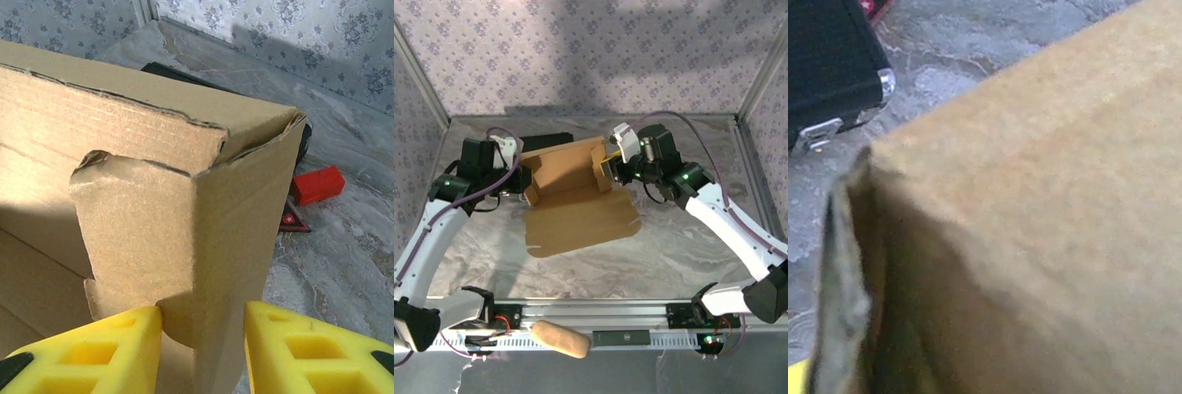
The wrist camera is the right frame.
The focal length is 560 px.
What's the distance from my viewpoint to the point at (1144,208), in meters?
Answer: 0.070m.
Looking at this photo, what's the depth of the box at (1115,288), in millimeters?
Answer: 63mm.
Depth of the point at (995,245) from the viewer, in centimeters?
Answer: 6.2cm.
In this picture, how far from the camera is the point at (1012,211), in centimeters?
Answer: 6.5cm.
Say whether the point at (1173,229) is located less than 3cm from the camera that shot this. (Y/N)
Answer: N.
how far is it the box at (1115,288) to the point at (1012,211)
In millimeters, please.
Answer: 13mm.
